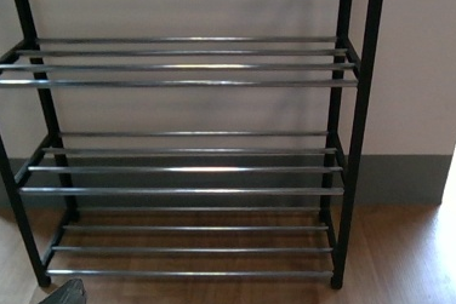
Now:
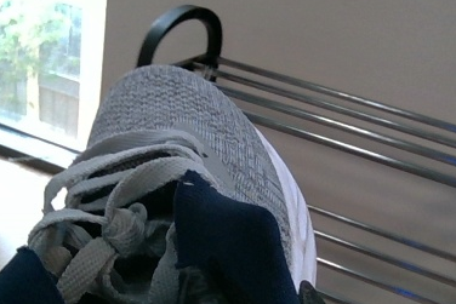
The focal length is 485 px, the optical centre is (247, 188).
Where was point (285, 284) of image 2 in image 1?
on the gripper
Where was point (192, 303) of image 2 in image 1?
moved
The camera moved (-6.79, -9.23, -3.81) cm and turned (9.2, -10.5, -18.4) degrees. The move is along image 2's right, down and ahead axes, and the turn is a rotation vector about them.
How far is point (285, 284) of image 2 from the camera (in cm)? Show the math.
In image 1: it moves with the camera, so can't triangulate
Depth ≈ 8.6 cm
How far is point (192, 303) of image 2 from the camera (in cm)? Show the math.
In image 1: it moved, so can't triangulate
Depth ≈ 10.9 cm
